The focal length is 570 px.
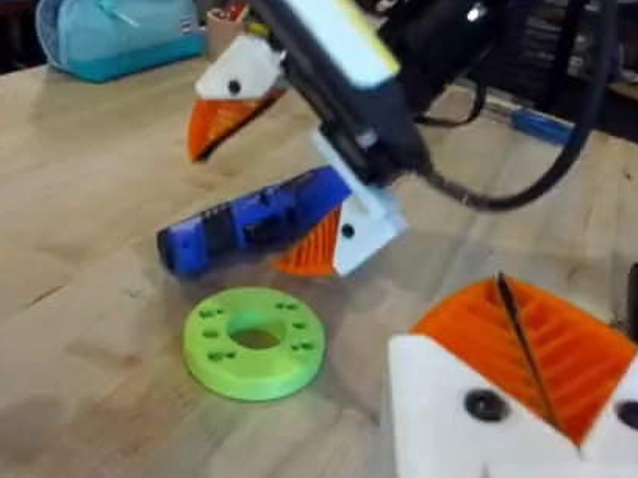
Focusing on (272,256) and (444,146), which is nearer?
(272,256)

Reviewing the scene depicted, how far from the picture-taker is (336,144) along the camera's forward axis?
0.373 meters

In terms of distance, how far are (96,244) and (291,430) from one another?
0.723ft

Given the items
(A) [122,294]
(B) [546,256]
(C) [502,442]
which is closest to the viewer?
(C) [502,442]

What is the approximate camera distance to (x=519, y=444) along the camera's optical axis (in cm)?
9.8

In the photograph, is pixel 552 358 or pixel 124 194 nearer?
pixel 552 358

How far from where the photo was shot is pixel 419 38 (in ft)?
1.120

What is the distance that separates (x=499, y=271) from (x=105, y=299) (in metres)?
0.329

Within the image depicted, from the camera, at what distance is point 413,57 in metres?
0.345

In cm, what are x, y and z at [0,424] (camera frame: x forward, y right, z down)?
(31.0, -16.7, 9.8)

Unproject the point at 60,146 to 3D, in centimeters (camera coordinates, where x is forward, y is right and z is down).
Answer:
(56.5, -24.4, -8.8)

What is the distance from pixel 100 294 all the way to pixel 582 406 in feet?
1.170

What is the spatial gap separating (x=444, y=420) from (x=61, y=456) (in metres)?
0.261

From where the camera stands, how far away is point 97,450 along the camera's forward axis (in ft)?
1.001

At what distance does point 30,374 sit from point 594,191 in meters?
0.630

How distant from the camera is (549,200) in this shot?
0.645 metres

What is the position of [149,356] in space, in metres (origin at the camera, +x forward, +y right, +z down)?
(0.363, -0.105, 0.074)

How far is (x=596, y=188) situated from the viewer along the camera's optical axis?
694 millimetres

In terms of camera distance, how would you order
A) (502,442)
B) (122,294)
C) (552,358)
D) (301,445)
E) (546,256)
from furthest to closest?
(546,256) → (122,294) → (301,445) → (552,358) → (502,442)

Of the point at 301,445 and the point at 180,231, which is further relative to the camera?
the point at 180,231

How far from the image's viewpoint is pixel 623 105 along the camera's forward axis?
4.855 feet

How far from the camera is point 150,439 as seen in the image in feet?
1.032

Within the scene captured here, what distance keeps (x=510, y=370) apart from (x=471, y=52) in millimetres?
272
